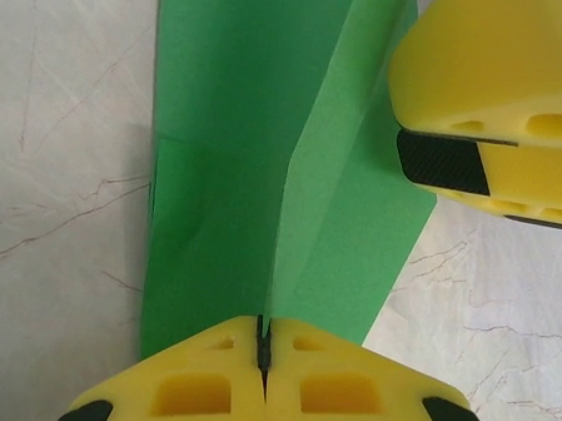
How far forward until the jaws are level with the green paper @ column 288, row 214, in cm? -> Estimated 3.1 cm.
